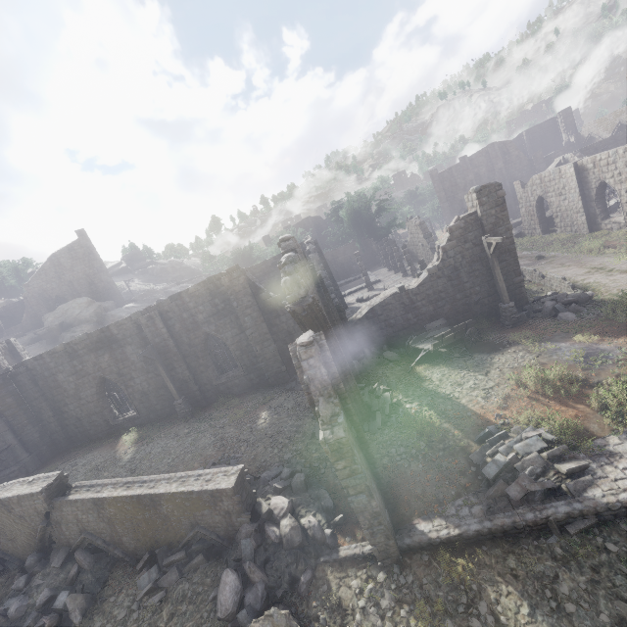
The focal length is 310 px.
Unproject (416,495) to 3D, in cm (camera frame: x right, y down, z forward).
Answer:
(300, 527, 909)

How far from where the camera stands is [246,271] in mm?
18125

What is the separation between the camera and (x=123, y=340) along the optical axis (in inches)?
747

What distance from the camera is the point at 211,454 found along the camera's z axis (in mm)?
13891

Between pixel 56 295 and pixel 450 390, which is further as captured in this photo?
pixel 56 295

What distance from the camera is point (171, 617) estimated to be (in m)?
8.50

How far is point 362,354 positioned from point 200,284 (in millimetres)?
10017

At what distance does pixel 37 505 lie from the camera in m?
10.0

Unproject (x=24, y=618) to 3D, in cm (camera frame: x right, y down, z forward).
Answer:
(-862, 909, 934)

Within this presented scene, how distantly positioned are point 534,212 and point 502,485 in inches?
1265

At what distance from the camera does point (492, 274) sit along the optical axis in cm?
1728

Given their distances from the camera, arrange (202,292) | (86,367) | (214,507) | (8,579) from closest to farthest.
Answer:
1. (214,507)
2. (8,579)
3. (202,292)
4. (86,367)

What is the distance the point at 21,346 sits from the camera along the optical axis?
27.7 metres

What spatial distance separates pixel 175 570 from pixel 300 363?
7.44m

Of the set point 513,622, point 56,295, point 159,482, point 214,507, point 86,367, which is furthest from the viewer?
point 56,295

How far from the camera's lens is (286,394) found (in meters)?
17.2

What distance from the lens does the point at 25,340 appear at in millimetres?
41781

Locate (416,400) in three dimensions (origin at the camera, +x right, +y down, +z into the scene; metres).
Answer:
(4.12, 3.46, 12.50)

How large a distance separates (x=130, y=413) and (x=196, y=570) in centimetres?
1365

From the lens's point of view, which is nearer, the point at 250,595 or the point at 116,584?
the point at 250,595

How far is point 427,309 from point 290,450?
10.7 metres

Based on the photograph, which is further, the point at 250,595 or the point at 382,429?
the point at 382,429

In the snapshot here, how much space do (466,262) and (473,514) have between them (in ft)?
42.1
